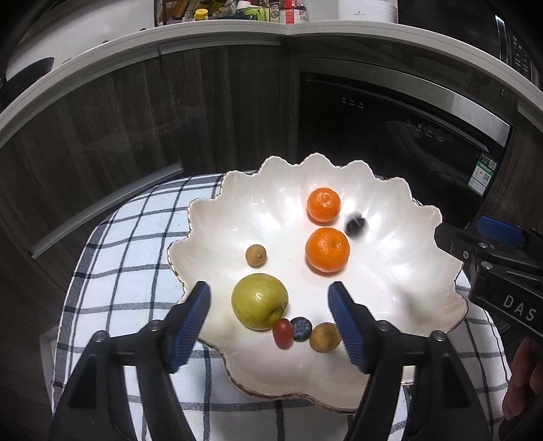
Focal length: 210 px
The longan seen at (256, 255) is approximately 0.023 meters in width.
A straight line from the longan seen at (256, 255) to the plum seen at (354, 223) would be 0.136 meters long.
Measured from the camera, the closer of the blue-checked white cloth seen at (135, 237) and the white bowl seen at (400, 264) is the white bowl.
The distance of the blue-checked white cloth seen at (135, 237) from the plate seen at (400, 288) is about 0.348 meters.
